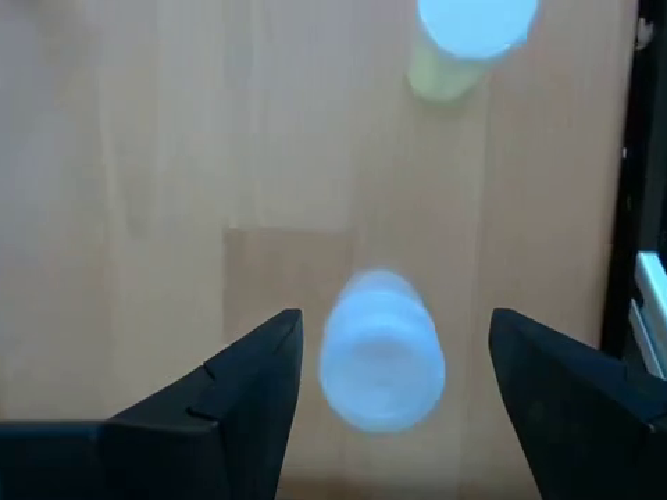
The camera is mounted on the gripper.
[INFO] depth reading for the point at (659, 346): 14.5 centimeters
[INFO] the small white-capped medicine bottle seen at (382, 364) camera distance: 10.6 centimeters
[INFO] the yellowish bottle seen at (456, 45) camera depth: 9.8 centimeters
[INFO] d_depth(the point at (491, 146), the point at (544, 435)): 8.4 centimeters
